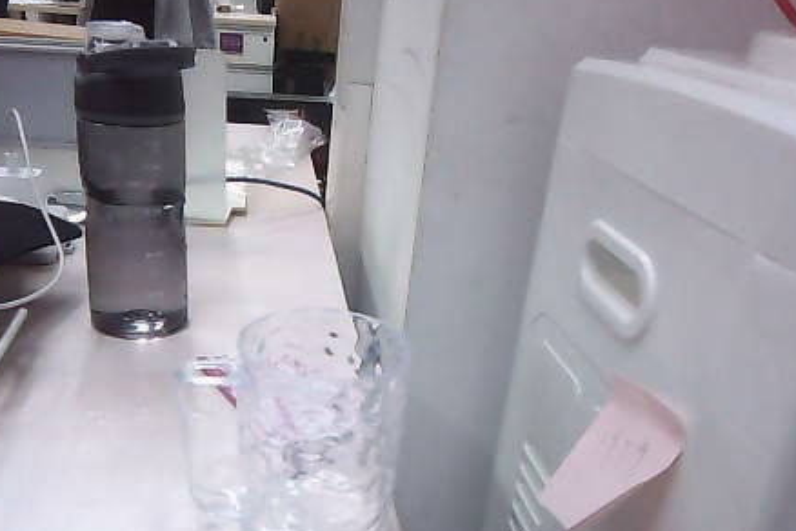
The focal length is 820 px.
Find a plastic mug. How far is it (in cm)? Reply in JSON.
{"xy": [313, 433], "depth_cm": 34.6}
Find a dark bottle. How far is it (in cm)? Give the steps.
Position in the image: (133, 184)
Endpoints: (128, 339), (134, 48)
Size in the image = √((134 − 128)² + (339 − 48)²) = 291 px
True size ≈ 19.4 cm
Depth = focal length × true size / size in the image = 820 × 19.4 / 291 = 54.7 cm
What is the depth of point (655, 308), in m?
0.38
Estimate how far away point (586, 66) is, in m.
0.46
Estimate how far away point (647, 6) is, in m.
0.49
